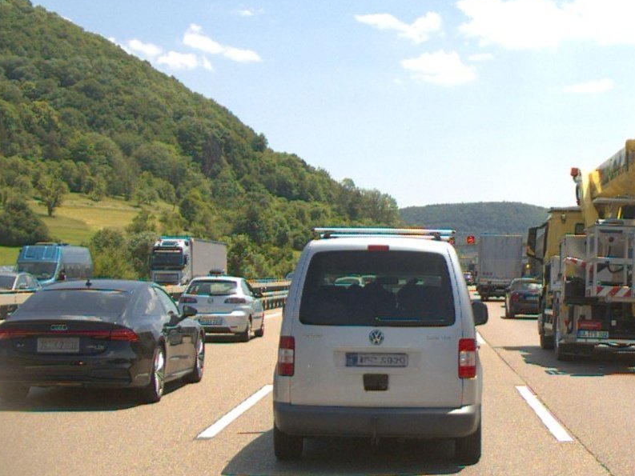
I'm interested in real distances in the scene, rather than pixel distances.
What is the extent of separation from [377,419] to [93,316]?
19.0ft

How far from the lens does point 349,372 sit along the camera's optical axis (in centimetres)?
984

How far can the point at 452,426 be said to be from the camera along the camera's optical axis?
978cm

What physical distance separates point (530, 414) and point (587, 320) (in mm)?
6810

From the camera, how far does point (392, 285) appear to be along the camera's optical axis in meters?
10.1

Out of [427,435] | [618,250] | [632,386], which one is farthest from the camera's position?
[618,250]

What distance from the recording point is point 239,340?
3004cm

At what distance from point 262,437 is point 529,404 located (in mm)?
4316

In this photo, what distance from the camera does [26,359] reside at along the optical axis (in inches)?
568

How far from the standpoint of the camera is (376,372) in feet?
32.3

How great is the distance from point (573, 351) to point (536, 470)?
1321cm

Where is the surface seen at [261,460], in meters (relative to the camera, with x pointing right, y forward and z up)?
(-0.46, 10.79, -1.76)

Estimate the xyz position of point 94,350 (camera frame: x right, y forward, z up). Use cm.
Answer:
(-245, 1458, -119)

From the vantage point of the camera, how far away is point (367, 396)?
9851 mm

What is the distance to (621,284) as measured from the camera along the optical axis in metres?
20.3

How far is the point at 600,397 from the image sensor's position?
1612 cm

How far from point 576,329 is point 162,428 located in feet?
36.4

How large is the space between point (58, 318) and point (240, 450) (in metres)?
3.92

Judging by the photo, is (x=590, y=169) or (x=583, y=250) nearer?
(x=583, y=250)

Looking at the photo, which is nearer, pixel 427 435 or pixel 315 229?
pixel 427 435

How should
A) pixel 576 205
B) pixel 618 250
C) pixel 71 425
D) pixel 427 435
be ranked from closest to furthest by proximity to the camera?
pixel 427 435, pixel 71 425, pixel 618 250, pixel 576 205

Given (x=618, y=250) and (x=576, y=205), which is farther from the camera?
(x=576, y=205)

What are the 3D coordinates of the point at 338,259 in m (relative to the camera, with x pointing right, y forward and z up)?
(0.20, 11.99, -0.19)
